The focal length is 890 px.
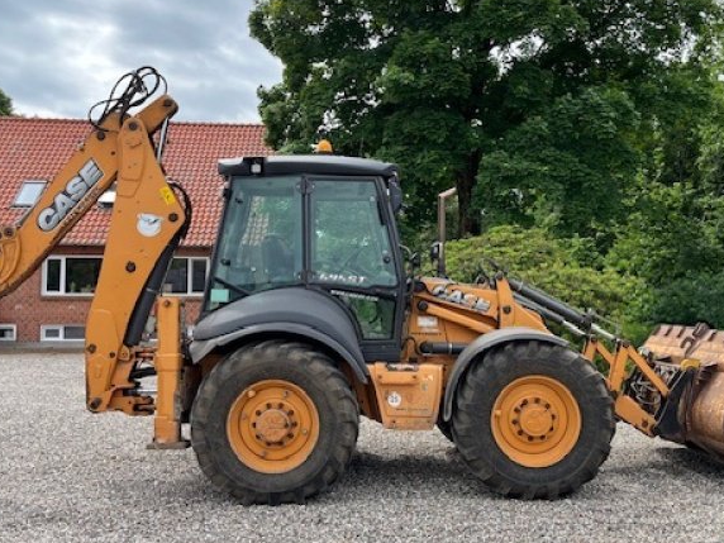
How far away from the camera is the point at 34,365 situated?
1864 cm

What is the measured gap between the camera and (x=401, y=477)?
735 cm

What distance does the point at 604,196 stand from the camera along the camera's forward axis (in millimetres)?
16665

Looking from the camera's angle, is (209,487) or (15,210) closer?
(209,487)

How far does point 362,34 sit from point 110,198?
12.0m

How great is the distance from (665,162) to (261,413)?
71.1 feet

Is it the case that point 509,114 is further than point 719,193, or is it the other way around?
point 719,193

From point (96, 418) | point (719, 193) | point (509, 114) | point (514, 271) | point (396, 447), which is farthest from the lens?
point (719, 193)

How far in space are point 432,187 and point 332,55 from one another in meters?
3.50

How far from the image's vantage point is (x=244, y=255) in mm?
7009

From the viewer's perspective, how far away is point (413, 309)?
7.26 m

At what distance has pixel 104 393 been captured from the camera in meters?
6.98

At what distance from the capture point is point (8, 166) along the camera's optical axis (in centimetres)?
2605

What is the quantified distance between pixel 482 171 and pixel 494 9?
9.54 feet

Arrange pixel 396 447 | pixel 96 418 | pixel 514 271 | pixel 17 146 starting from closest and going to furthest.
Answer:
pixel 396 447 < pixel 96 418 < pixel 514 271 < pixel 17 146

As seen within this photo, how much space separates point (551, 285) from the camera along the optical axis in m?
13.8

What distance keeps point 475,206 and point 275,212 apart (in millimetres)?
10427

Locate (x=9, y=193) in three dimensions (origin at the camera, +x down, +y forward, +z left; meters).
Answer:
(-2.17, 25.08, 9.73)

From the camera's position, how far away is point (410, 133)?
1678 cm

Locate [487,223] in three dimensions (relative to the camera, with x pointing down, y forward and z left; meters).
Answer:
(-1.00, 18.30, -2.61)

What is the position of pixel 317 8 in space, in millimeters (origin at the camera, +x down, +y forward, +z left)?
(-5379, 18170, 913)

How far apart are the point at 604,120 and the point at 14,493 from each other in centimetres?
1247

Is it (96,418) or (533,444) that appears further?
(96,418)
